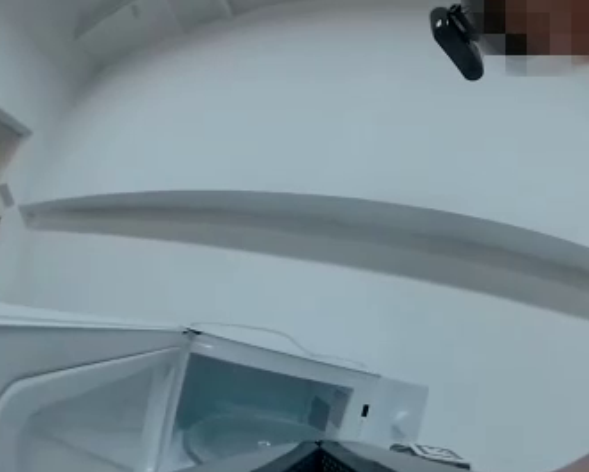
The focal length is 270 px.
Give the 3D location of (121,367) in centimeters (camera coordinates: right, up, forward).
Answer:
(-13.1, -8.9, 16.5)

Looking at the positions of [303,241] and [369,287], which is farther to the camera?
[303,241]

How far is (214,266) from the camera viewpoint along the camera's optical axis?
1039 mm

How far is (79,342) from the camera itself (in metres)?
0.11

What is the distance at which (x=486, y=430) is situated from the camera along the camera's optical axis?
1.701 feet

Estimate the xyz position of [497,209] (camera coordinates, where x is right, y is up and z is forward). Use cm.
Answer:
(56.0, 10.4, 65.4)

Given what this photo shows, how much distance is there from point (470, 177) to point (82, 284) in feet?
5.99

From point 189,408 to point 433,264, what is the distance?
31.81 inches

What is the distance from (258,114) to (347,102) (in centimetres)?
35.0

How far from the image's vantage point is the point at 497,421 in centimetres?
52.0

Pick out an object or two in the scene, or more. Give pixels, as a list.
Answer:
- open door (13,426)

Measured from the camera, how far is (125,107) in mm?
1625

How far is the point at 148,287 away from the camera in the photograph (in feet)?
3.63

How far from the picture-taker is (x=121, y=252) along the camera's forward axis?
126.9 cm

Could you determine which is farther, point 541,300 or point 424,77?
point 424,77

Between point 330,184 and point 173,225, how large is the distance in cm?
76.3

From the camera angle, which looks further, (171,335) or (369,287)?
(369,287)

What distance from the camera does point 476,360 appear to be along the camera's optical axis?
623 millimetres
